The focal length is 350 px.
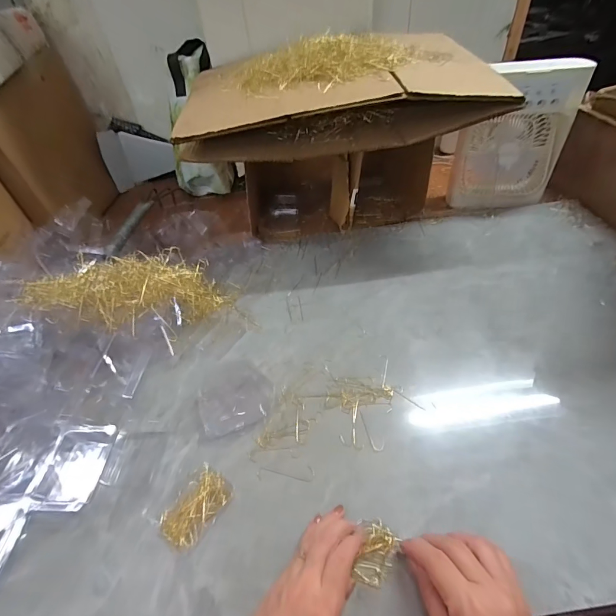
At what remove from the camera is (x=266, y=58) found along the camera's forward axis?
60.5 centimetres

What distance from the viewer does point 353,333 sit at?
0.523 metres

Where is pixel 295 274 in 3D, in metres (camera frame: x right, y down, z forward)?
(-0.022, -0.061, 0.634)

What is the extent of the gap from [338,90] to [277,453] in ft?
1.683

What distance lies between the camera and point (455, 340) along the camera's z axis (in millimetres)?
501

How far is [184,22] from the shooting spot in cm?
79.6

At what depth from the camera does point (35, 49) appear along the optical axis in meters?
0.709

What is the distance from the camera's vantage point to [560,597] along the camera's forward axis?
30.0 centimetres

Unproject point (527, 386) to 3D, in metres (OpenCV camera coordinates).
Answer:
(0.276, 0.100, 0.440)

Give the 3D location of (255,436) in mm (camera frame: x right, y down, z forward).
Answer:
(-63, 155, 421)

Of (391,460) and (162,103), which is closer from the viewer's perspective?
(391,460)

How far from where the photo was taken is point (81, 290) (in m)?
0.470

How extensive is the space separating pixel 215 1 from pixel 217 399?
73.9 cm

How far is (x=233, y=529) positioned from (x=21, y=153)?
75.8 cm

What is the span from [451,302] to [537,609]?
367 millimetres

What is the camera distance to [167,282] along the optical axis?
1.660ft

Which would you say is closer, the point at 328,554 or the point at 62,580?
the point at 328,554

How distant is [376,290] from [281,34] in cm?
57.6

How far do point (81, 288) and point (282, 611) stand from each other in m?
0.436

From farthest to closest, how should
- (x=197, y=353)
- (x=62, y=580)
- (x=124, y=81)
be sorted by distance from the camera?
1. (x=124, y=81)
2. (x=197, y=353)
3. (x=62, y=580)

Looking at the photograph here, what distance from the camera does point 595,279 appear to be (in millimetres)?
560

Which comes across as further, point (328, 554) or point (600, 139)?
point (600, 139)

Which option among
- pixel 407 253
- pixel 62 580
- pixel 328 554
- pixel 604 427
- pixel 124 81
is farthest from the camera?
pixel 124 81
